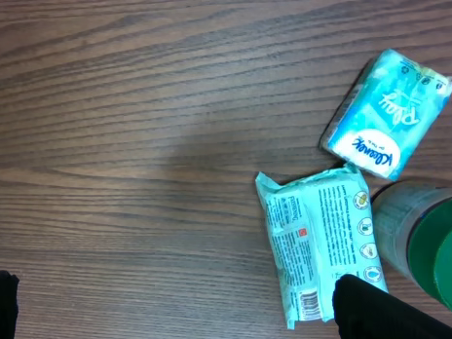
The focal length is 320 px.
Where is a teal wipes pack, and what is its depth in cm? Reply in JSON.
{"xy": [314, 243], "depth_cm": 22.5}
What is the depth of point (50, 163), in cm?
26.8
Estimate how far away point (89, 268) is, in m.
0.28
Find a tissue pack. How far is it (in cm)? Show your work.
Position in the image: (386, 111)
Opposite edges: (354, 164), (419, 63)
Size in pixels = √((419 - 354)² + (164 - 63)²) = 120 px
Actual size ≈ 7.4 cm
Depth = focal length · actual size / size in pixels = 320 · 7.4 / 120 = 19.7 cm
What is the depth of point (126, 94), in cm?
25.3
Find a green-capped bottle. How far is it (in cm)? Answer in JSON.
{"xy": [450, 254], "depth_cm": 16.0}
